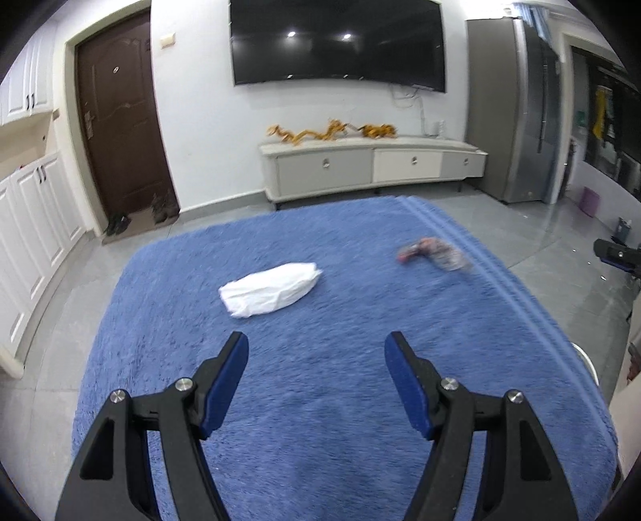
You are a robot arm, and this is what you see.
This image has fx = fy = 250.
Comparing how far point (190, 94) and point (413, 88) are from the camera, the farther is point (413, 88).
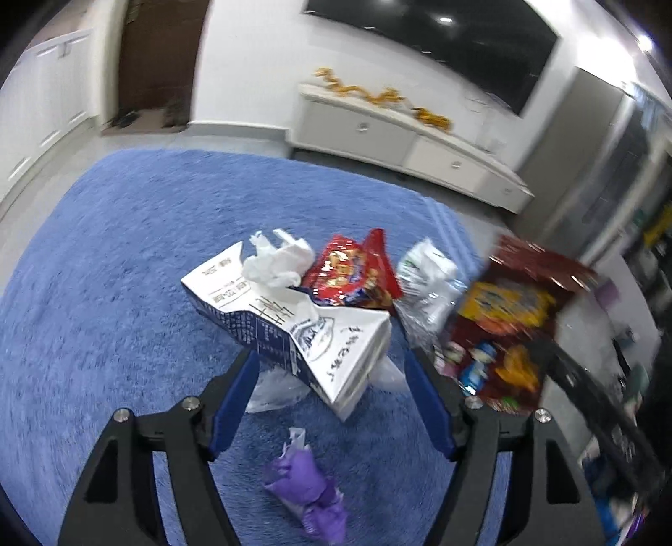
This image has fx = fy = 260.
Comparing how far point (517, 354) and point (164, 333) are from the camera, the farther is point (164, 333).
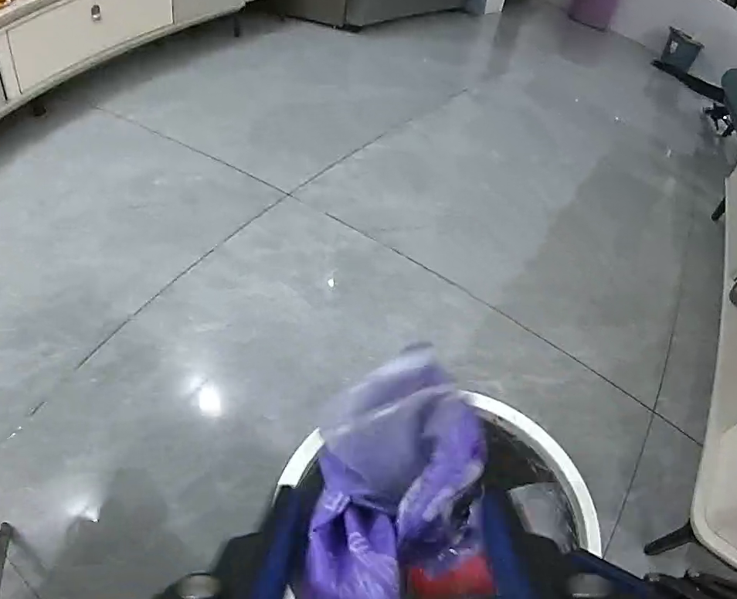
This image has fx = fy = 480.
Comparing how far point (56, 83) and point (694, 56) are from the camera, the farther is point (694, 56).
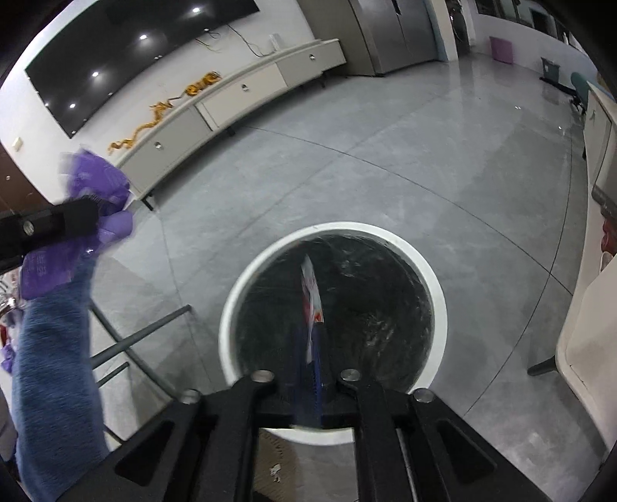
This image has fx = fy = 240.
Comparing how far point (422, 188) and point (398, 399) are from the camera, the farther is point (422, 188).
